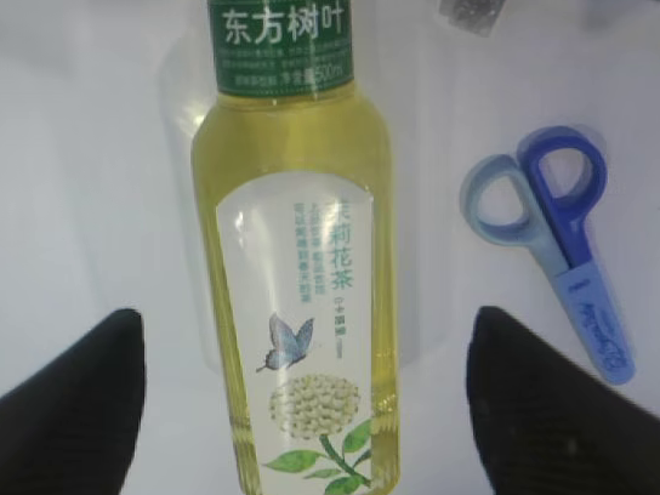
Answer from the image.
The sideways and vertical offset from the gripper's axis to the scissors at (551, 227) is 9.5cm right and 2.2cm down.
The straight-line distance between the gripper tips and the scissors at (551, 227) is 14.7cm.
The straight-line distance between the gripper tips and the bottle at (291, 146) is 5.8cm.
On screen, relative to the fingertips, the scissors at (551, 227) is higher.
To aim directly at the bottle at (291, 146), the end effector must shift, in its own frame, up.
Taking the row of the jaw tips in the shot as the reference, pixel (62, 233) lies above it.
